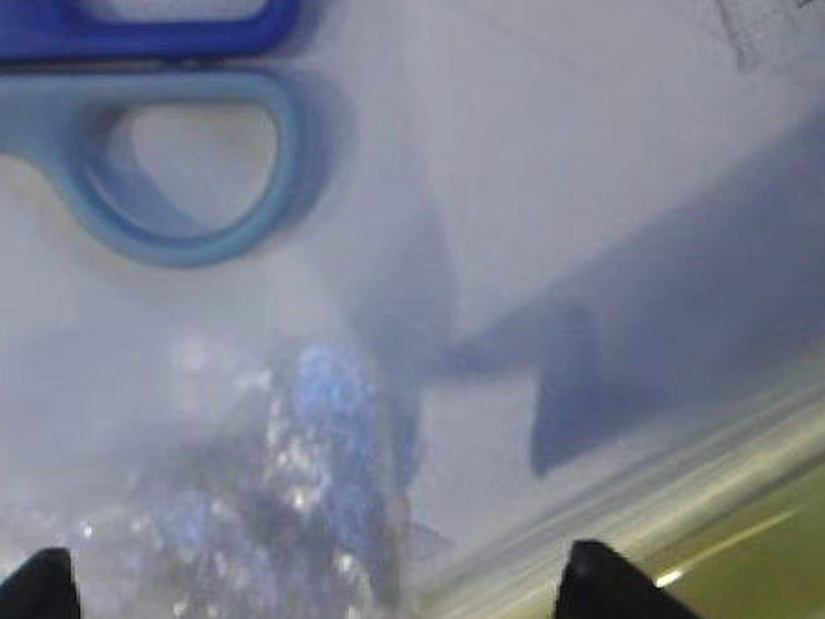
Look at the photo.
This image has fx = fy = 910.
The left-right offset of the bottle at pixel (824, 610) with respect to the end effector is 9 centimetres right.
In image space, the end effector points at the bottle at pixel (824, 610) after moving down.
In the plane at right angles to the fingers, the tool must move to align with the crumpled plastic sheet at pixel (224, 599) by 2 centimetres left and 3 centimetres down.
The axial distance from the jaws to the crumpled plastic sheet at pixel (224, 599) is 3 centimetres.
